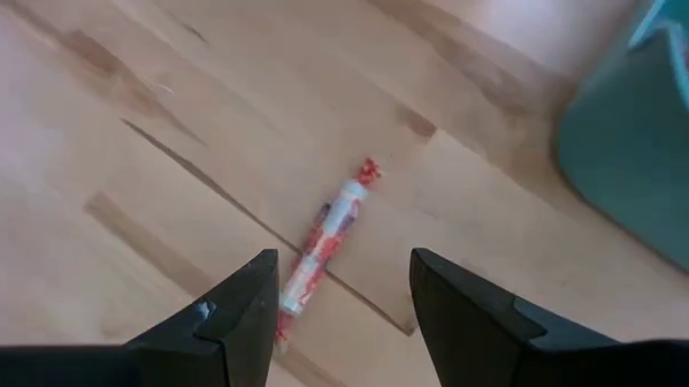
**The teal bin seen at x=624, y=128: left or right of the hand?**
Right.

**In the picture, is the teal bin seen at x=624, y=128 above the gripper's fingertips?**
Yes.

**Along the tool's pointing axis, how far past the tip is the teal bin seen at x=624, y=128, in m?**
0.032 m.

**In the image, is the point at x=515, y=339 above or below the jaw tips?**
Below.

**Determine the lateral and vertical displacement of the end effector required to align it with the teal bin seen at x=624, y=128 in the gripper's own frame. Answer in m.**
0.094 m to the right; 0.036 m up.

